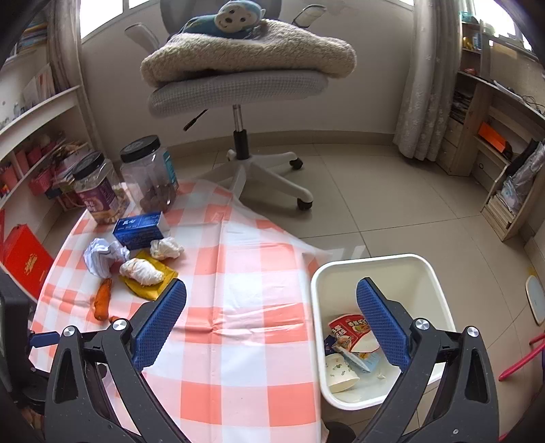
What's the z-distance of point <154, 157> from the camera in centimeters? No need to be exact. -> Approx. 36 centimeters
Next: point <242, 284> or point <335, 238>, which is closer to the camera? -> Point <242, 284>
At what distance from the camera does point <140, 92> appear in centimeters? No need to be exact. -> Approx. 87 centimeters
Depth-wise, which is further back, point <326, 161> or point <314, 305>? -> Point <326, 161>
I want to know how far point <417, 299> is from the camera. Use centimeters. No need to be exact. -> Approx. 30 centimeters
